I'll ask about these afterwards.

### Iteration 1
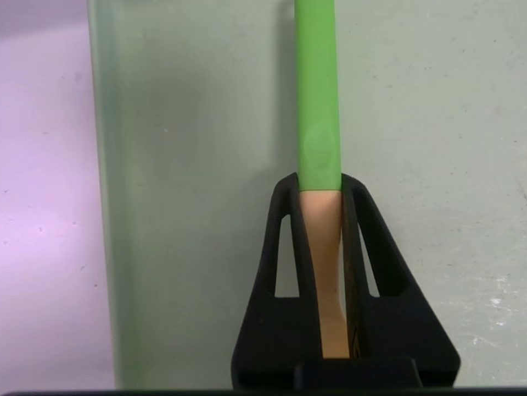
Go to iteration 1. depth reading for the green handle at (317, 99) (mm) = 117

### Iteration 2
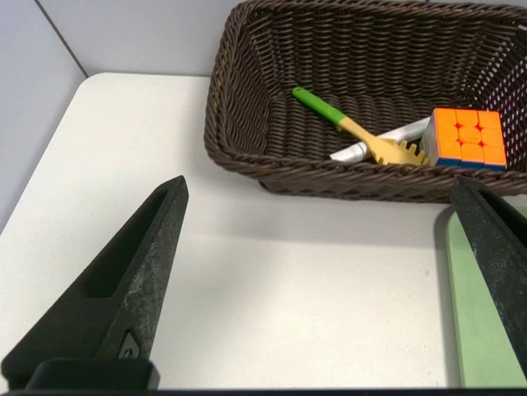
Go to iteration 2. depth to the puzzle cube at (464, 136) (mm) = 293
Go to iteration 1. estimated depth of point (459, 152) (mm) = 135
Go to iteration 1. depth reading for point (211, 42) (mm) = 154
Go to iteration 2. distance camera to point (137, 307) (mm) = 82
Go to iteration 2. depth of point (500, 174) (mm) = 243
